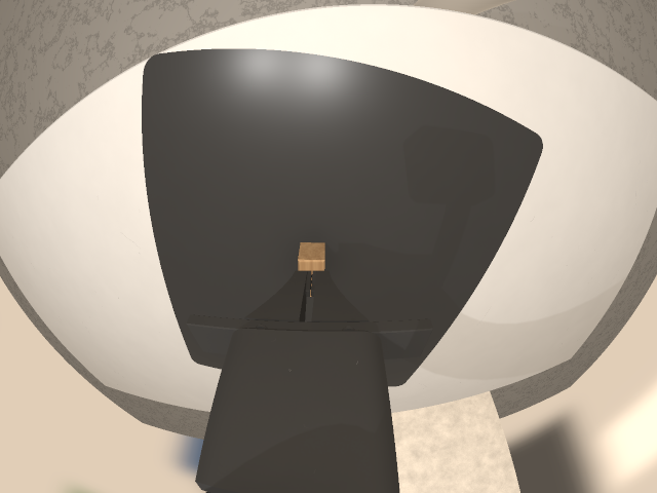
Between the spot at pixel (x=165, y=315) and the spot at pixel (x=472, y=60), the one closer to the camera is the spot at pixel (x=472, y=60).
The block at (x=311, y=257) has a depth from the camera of 205 mm.
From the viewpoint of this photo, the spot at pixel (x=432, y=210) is 207 mm away.
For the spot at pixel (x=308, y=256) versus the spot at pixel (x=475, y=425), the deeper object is the spot at pixel (x=475, y=425).
